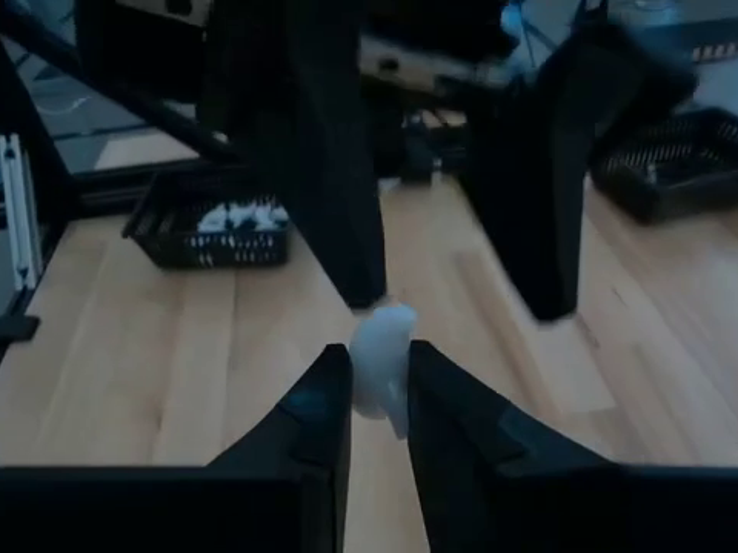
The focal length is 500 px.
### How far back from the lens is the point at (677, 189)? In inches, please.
18.0 in

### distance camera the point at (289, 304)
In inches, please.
17.0 in

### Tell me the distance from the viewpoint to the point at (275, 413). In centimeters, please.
7.2 cm

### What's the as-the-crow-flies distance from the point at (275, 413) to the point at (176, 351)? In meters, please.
0.356 m

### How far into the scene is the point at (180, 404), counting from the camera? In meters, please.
0.358 m

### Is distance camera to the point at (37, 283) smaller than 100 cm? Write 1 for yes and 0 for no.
1

